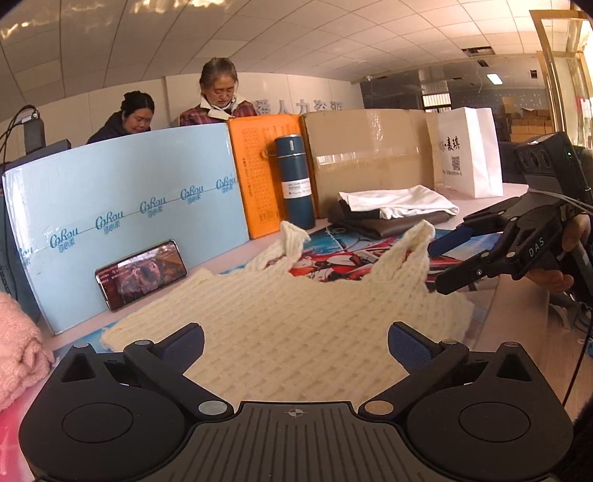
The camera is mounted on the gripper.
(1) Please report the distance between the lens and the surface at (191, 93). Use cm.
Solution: 375.1 cm
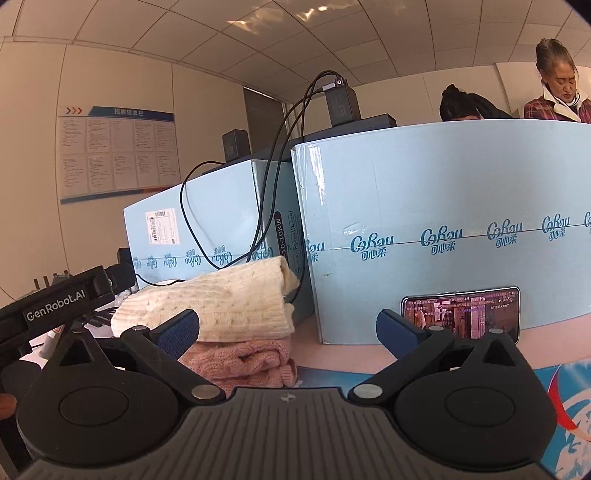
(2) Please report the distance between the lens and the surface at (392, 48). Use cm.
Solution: 243.0 cm
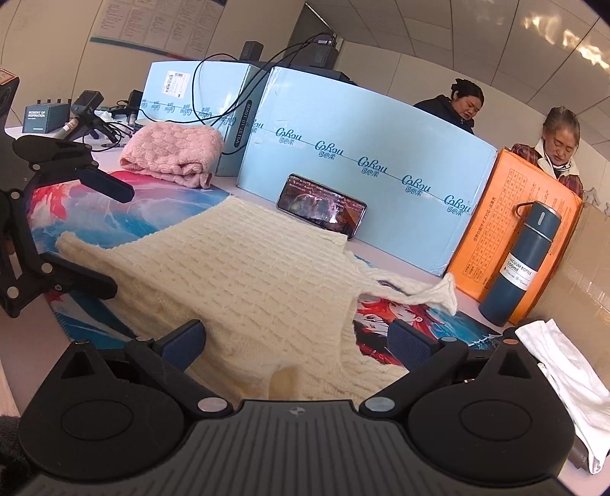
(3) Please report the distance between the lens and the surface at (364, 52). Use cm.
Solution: 349.8 cm
